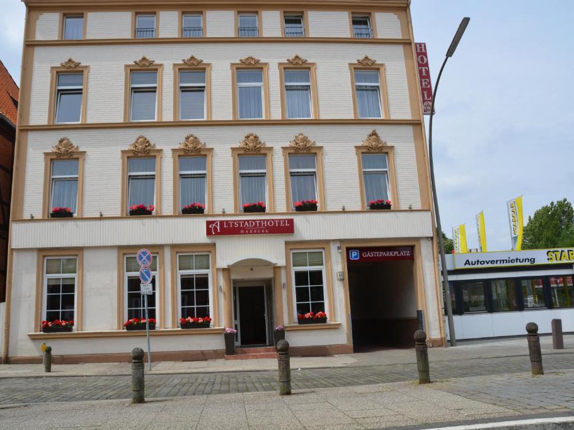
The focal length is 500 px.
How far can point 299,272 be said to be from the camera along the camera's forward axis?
1822 cm

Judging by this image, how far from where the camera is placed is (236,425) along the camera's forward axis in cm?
669

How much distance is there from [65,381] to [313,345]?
26.8 feet

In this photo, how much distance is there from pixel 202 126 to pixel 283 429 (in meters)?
14.2

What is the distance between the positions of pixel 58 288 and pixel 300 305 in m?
8.59

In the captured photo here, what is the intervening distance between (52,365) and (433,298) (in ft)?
44.2

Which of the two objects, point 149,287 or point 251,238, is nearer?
point 149,287

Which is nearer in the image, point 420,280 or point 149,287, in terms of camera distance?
point 149,287

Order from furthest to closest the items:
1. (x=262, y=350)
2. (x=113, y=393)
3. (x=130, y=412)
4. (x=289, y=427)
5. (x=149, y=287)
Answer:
(x=262, y=350) > (x=149, y=287) > (x=113, y=393) > (x=130, y=412) > (x=289, y=427)

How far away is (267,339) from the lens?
725 inches

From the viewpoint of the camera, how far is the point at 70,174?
18.3m

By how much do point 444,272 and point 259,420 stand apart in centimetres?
1303

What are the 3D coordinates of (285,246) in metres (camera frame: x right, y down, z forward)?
(-0.05, 1.14, 18.13)

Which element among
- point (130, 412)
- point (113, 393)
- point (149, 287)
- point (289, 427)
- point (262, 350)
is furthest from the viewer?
point (262, 350)

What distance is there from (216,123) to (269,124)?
6.64 ft

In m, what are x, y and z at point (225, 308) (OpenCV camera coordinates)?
(-2.14, 3.28, 17.44)

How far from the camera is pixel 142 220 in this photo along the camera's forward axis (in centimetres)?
1781

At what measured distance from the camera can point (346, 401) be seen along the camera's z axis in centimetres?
809

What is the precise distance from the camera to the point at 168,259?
58.1 feet

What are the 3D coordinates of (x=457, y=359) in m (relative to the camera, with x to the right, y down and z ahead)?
(4.99, 4.26, 14.82)

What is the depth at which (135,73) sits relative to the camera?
19398 mm

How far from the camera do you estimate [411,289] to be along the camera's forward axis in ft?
63.3

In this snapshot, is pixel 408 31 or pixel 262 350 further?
pixel 408 31
